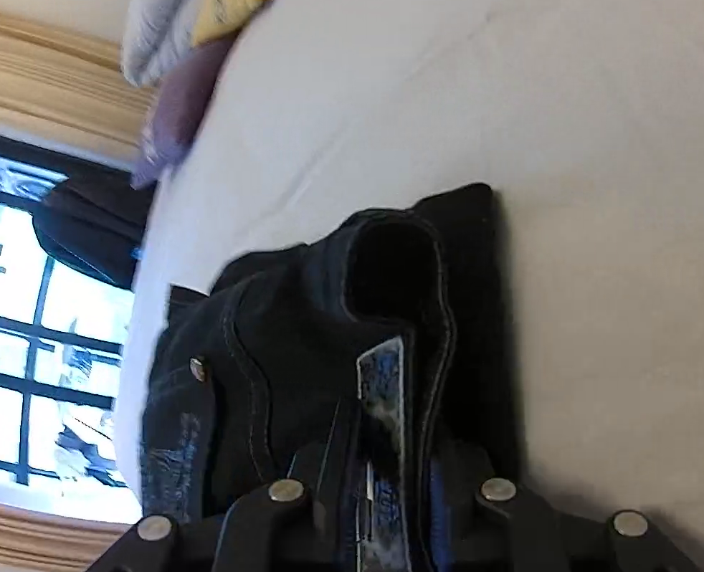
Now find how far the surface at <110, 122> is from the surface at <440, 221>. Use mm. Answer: They're about 2516 mm apart.
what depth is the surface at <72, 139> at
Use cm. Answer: The camera is 195.8 cm from the surface at <72, 139>.
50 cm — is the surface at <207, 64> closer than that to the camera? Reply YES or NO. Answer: NO
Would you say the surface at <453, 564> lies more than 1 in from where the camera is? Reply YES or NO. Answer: YES
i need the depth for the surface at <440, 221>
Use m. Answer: Somewhere near 0.147 m.
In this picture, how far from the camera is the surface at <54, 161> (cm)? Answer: Looks like 204.3 cm.
